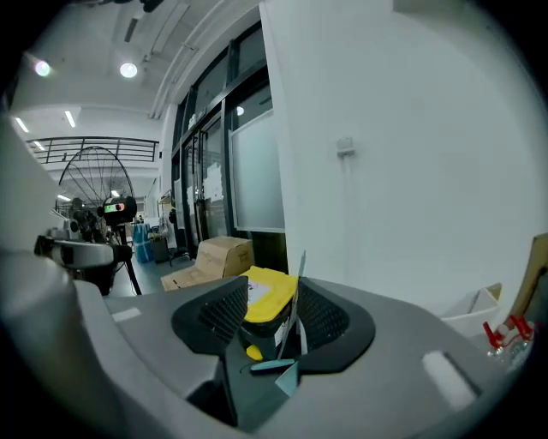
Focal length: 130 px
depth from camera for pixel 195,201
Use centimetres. 205.0 centimetres
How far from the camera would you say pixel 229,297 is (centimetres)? 7.3 centimetres
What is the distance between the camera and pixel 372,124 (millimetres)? 454 millimetres
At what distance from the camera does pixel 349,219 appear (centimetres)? 57.6 centimetres
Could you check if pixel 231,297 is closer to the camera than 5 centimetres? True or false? False
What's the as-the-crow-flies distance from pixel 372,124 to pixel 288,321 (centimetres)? 106.8 centimetres
